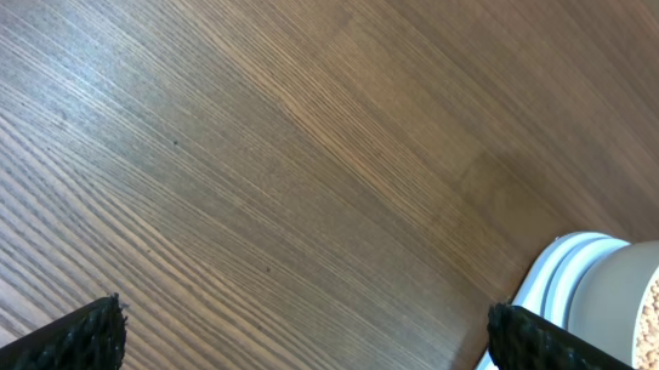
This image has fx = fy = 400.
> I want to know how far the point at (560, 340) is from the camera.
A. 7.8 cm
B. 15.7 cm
A
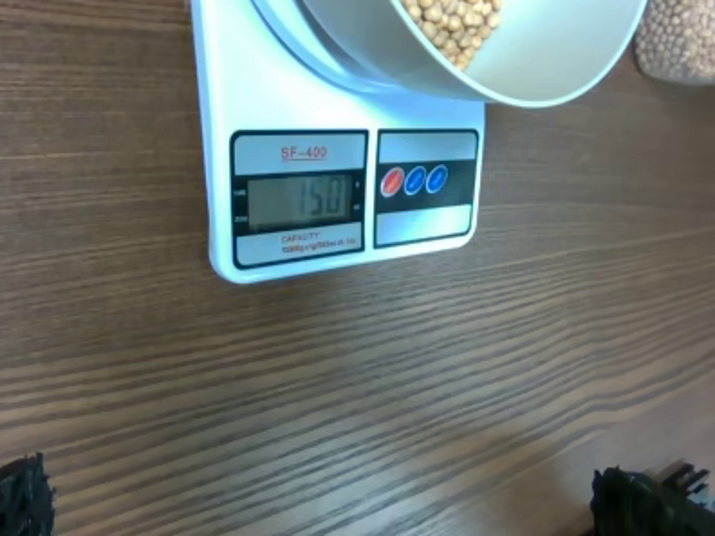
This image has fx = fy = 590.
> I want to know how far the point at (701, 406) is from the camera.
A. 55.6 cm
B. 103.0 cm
A
